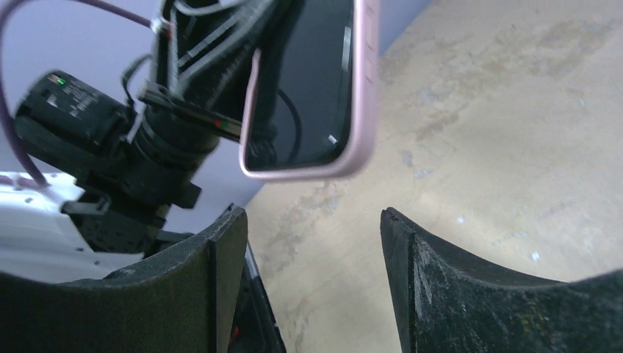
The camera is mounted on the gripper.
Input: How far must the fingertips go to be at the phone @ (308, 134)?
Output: around 1.8 in
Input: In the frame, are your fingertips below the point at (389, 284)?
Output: no
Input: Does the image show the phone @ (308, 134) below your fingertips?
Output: no
